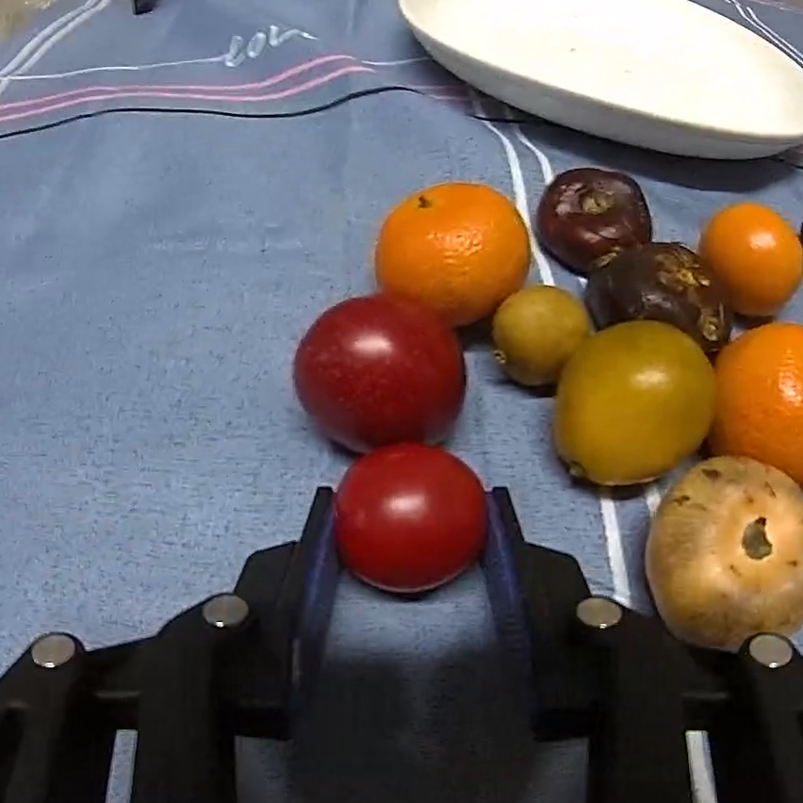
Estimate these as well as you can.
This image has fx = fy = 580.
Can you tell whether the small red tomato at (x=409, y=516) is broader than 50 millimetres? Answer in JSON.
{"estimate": false}
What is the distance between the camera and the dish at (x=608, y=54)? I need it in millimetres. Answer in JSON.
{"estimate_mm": 311}
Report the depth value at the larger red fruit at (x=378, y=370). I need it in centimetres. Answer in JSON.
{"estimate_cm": 12.1}
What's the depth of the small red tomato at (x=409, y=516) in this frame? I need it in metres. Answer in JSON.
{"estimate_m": 0.105}
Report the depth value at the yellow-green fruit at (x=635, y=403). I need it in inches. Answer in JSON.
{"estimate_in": 4.7}
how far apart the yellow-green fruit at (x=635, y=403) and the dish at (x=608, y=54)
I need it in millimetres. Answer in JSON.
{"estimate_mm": 285}
